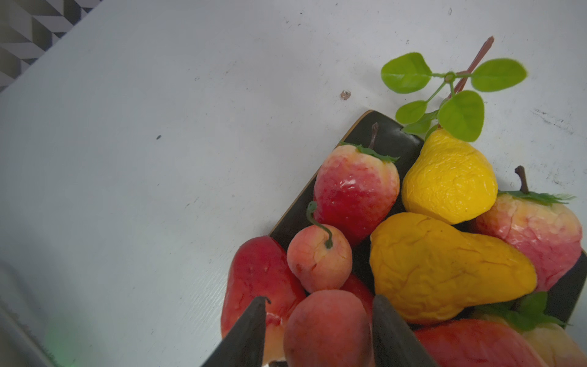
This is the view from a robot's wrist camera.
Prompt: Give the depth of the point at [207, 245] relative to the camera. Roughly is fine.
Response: roughly 18 centimetres

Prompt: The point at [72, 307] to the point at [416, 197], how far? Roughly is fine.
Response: roughly 30 centimetres

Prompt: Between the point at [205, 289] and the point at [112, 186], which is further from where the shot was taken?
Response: the point at [112, 186]

